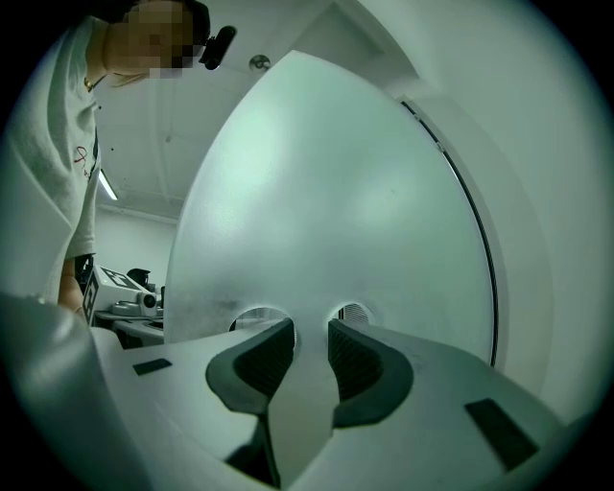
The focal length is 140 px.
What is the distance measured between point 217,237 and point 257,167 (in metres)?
0.066

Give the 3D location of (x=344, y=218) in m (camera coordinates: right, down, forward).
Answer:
(0.030, -0.022, 0.114)

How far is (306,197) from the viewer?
113 millimetres

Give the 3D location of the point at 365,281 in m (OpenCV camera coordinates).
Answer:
(0.046, 0.029, 0.111)

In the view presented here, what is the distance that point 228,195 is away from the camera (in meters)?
0.105

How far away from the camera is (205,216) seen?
0.101 m

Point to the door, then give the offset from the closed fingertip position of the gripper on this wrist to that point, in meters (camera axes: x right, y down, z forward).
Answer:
(316, 191), offset (0.014, -0.097, 0.008)

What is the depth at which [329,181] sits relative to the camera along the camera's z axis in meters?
0.117

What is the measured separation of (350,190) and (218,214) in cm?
11.1

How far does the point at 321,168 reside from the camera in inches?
4.63

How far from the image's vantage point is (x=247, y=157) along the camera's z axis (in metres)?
0.110

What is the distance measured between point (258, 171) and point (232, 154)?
0.108ft

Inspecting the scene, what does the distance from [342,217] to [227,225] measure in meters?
0.091

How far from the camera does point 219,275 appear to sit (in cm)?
9.8

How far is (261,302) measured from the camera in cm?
9.9
